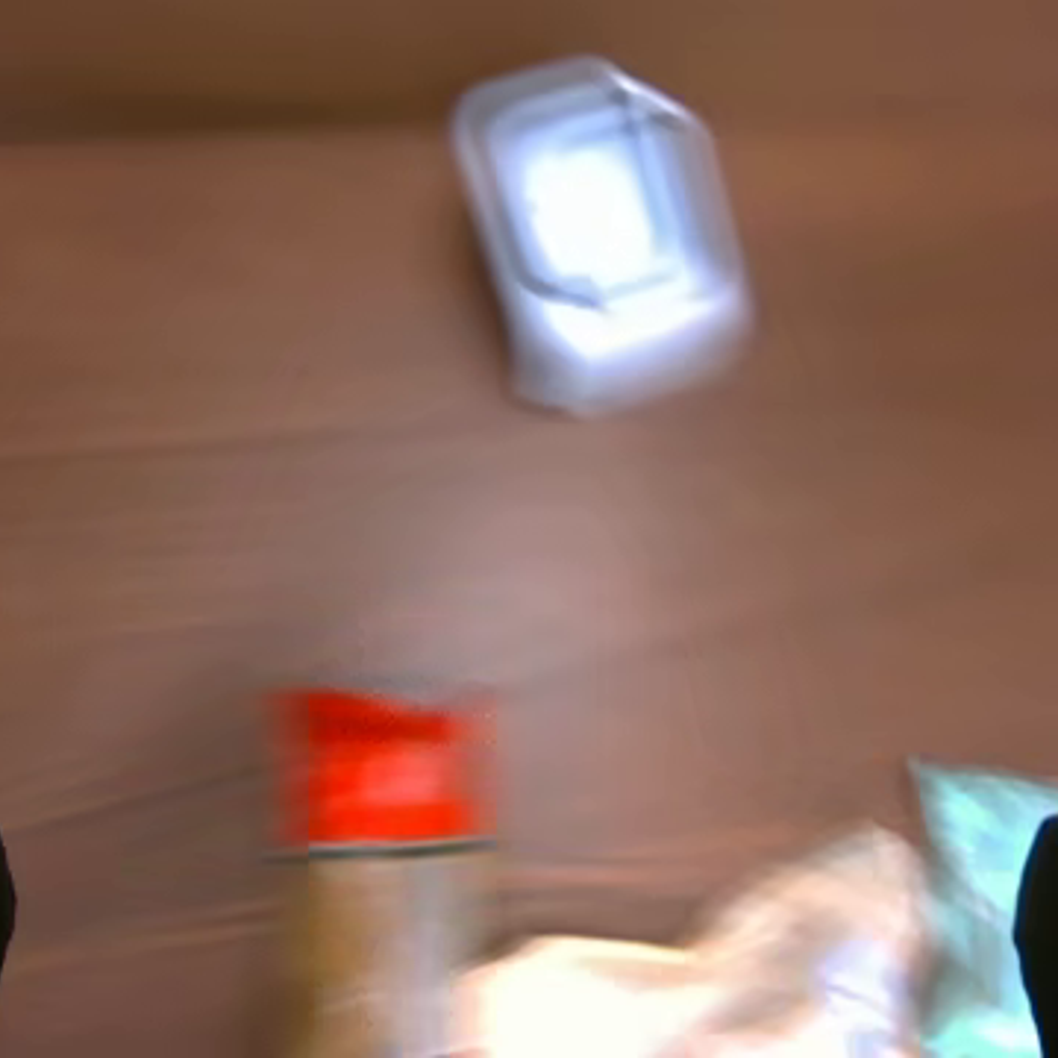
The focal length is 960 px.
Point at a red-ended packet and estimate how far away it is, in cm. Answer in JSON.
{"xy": [383, 768], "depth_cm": 39.9}
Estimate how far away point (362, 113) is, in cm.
50.1
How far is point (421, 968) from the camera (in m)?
0.380
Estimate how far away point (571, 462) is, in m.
0.481
